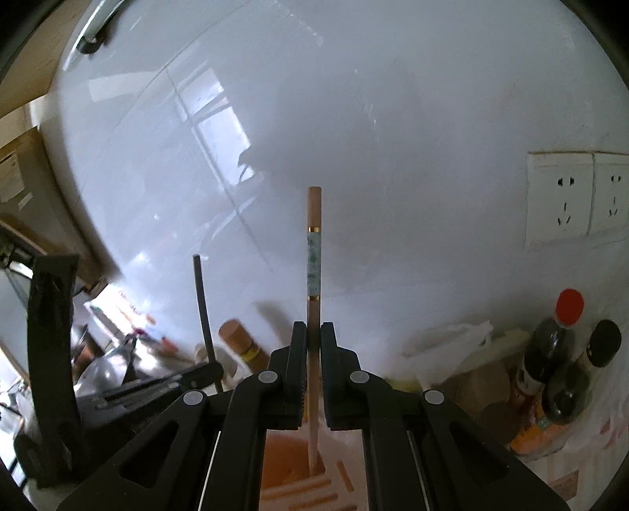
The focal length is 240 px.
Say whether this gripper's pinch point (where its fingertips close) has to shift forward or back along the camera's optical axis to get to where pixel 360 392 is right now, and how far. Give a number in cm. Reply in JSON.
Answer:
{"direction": "back", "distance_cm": 6.0}

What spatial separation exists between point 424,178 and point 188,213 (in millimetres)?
224

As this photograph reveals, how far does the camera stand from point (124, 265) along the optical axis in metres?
0.332

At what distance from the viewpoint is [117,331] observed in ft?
1.815

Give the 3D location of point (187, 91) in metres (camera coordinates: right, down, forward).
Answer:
(-0.109, -0.154, 0.144)

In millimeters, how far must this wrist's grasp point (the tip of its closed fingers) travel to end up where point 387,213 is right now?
106

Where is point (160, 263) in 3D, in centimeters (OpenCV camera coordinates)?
(-21.6, -1.1, 29.4)

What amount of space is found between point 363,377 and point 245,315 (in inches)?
9.96

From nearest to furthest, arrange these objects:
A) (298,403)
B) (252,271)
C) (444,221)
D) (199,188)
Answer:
1. (298,403)
2. (444,221)
3. (199,188)
4. (252,271)

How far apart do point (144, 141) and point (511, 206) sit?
34.4cm

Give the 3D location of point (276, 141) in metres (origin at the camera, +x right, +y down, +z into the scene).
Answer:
(-0.028, -0.097, 0.162)

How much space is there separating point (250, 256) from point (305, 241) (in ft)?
0.208

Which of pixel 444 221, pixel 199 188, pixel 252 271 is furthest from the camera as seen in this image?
pixel 252 271

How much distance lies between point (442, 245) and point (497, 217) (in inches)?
2.08

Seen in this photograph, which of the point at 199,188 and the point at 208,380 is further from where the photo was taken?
the point at 199,188

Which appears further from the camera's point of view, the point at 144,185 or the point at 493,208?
the point at 144,185

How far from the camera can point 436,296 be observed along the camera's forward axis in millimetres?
205

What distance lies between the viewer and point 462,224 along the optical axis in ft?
0.523

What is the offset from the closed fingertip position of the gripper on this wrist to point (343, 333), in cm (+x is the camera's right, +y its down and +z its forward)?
(3.1, 3.4, 14.2)

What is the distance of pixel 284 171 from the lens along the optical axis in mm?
176

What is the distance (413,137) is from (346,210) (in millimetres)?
75

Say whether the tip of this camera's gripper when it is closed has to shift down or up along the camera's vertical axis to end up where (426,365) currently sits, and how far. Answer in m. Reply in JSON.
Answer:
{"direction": "down", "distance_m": 0.056}

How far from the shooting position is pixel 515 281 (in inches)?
6.61

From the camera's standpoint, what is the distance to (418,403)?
0.064 metres

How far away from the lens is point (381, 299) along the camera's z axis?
226mm

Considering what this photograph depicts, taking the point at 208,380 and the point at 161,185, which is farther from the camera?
the point at 161,185

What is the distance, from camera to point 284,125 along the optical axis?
153mm
